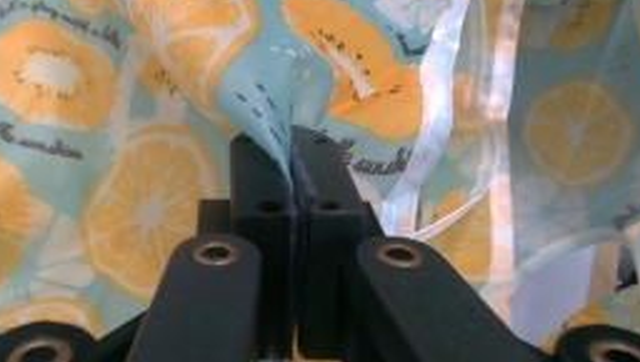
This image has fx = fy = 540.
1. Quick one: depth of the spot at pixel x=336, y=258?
8.8 cm
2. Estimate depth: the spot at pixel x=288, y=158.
10.3 cm
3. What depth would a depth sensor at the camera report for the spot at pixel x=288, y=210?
8.8 cm
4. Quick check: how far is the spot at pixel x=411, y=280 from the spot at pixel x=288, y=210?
2.3 cm
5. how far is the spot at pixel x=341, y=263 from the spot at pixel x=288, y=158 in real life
2.6 cm
